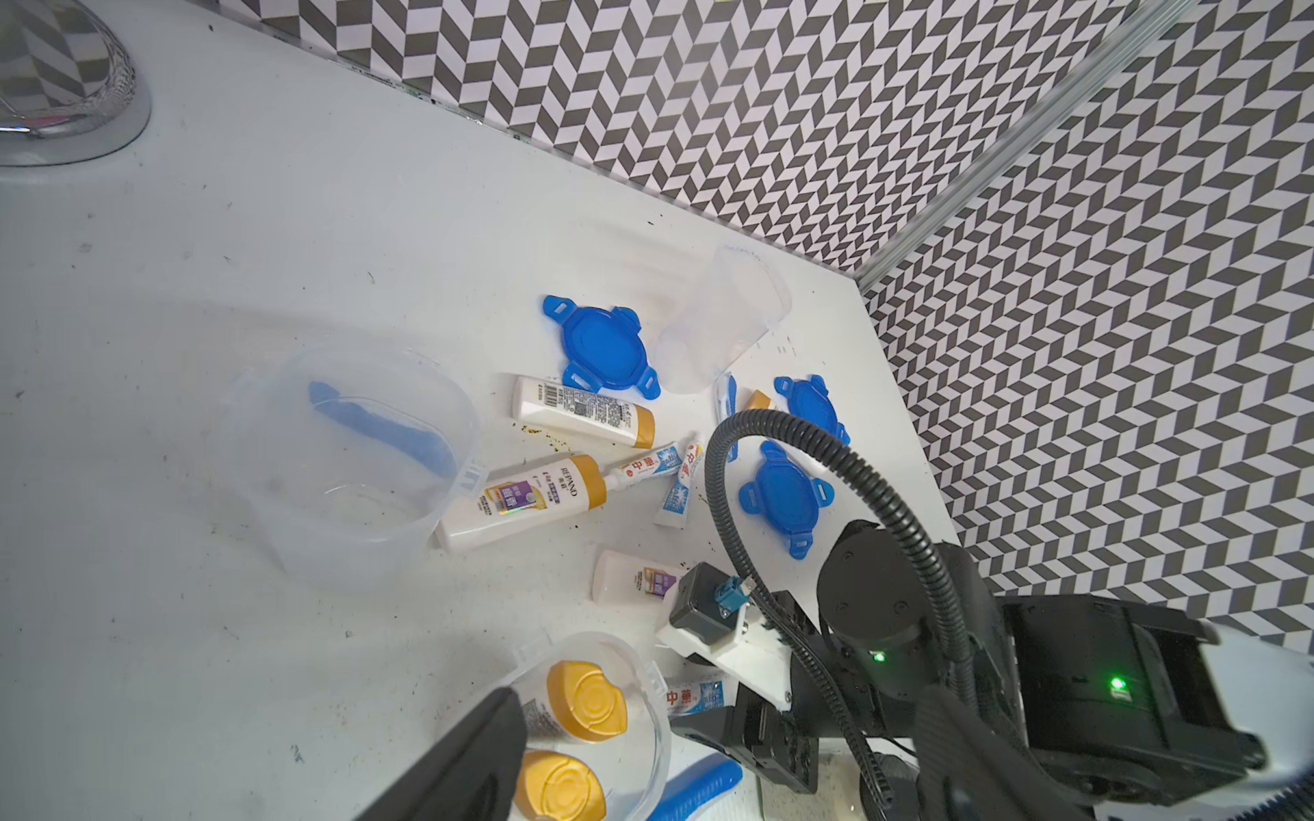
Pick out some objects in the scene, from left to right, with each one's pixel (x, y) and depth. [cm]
white bottle: [545, 404], 37.2 cm
white bottle: [553, 491], 34.5 cm
blue plastic lid: [603, 348], 45.1 cm
toothpaste tube: [666, 460], 43.9 cm
toothpaste tube: [673, 511], 41.1 cm
toothpaste tube: [726, 385], 52.9 cm
blue plastic lid: [790, 500], 51.8 cm
blue plastic lid: [807, 399], 61.9 cm

